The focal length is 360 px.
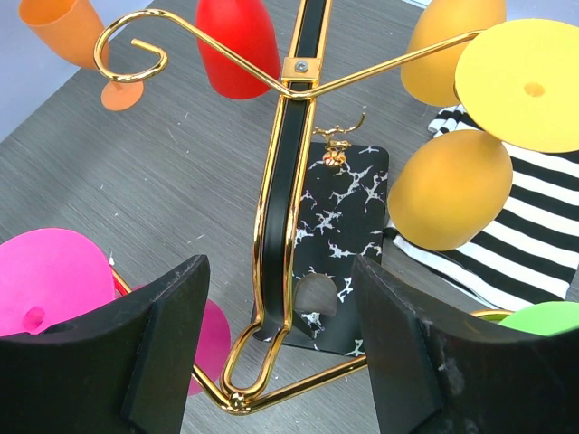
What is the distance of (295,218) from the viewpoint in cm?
16.7

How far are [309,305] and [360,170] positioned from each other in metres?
0.182

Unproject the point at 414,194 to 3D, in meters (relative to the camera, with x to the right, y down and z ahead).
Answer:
(0.097, -0.020, 0.265)

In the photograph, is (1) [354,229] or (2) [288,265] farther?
(1) [354,229]

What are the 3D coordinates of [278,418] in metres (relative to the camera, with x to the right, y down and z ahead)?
(-0.007, 0.215, 0.385)

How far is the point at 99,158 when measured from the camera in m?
0.547

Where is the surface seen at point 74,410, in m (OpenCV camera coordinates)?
(-0.036, 0.033, 0.061)

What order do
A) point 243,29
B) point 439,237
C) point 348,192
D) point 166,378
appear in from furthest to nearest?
point 348,192 > point 243,29 > point 439,237 > point 166,378

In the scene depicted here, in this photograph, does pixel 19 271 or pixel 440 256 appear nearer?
pixel 19 271

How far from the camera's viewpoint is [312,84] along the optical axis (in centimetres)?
19.1

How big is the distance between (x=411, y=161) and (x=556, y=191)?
27.1 centimetres

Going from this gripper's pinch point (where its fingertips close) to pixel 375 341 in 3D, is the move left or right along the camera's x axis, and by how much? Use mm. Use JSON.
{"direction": "right", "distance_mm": 32}

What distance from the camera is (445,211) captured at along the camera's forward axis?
250mm

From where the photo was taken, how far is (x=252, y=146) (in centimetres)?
51.6

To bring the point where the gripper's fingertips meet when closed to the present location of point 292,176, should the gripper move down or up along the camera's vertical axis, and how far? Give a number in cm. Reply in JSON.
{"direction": "up", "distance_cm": 3.9}

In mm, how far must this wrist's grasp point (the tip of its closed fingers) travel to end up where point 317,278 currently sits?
279

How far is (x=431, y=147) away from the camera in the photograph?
255 mm

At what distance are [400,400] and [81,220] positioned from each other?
53.2cm

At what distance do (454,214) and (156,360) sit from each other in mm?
224

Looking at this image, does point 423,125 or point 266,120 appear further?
point 266,120

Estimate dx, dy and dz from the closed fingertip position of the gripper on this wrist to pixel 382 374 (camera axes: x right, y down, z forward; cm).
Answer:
(3.2, 2.9, -4.2)

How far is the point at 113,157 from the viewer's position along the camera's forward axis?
0.544 m

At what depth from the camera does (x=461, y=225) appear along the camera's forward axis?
25.9 cm

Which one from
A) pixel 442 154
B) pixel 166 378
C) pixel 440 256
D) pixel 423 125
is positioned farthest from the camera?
pixel 423 125

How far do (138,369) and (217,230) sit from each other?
1.312 ft

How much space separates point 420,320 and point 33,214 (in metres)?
0.607

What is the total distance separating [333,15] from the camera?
58.7 centimetres
